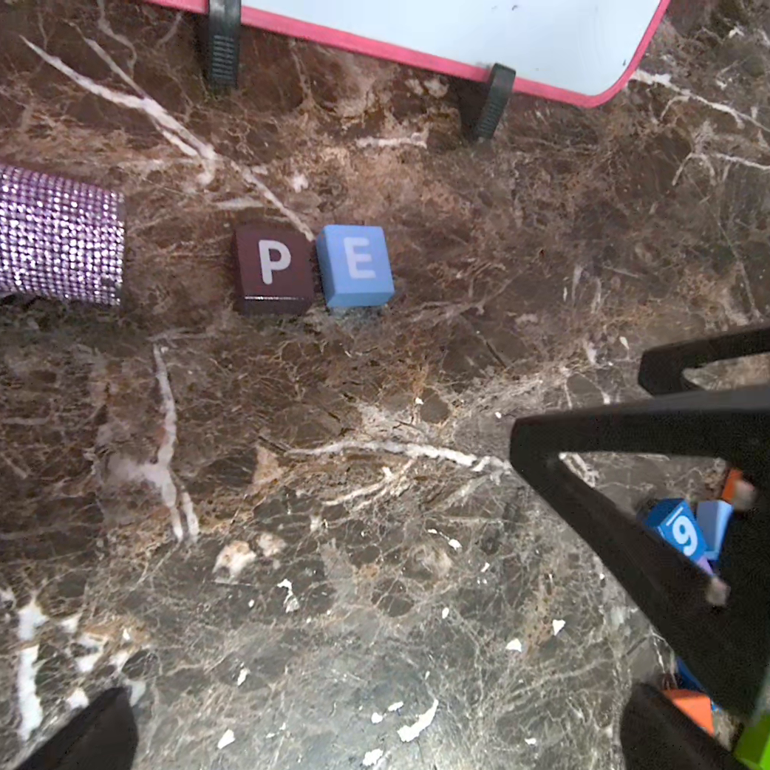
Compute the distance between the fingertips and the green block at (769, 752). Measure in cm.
Approx. 30.1 cm.
